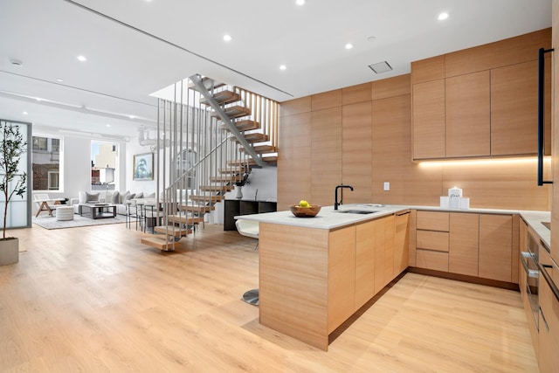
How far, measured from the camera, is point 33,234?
643 centimetres

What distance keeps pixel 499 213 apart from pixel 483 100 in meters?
1.33

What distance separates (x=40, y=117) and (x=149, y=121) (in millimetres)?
2735

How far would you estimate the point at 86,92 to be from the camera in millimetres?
5188

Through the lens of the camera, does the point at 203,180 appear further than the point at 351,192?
Yes

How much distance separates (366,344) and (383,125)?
125 inches

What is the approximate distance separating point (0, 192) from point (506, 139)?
10184 mm

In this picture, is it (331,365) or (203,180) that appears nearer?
(331,365)

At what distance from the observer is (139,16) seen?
9.27ft

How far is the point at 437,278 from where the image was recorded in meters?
3.55

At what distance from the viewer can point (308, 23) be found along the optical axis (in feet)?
9.63

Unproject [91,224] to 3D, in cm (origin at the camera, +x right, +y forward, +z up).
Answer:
(-525, 786, -107)

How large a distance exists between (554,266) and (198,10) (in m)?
3.20

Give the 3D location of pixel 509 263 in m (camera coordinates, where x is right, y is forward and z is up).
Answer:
(2.50, 3.06, -0.84)

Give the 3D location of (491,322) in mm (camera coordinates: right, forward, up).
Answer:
(1805, 2398, -1161)

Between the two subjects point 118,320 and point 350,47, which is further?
point 350,47

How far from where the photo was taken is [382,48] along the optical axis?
3.41 meters

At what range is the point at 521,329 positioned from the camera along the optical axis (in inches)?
89.3

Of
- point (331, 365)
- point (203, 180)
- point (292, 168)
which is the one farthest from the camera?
point (203, 180)

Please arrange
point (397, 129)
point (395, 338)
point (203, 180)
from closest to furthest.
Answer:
point (395, 338) → point (397, 129) → point (203, 180)

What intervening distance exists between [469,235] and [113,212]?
36.0 ft

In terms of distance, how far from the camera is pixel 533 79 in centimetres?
306

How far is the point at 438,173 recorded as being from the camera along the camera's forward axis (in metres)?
3.81
